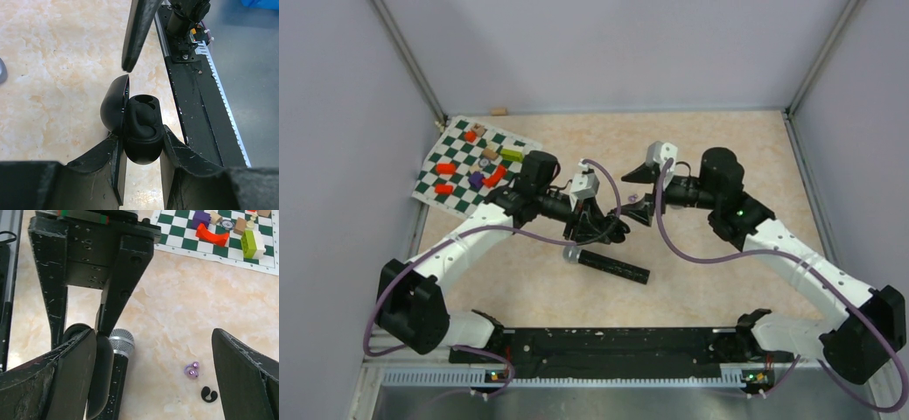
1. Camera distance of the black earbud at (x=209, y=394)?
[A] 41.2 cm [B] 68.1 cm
[A]
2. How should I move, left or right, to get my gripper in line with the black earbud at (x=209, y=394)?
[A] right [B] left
[A]
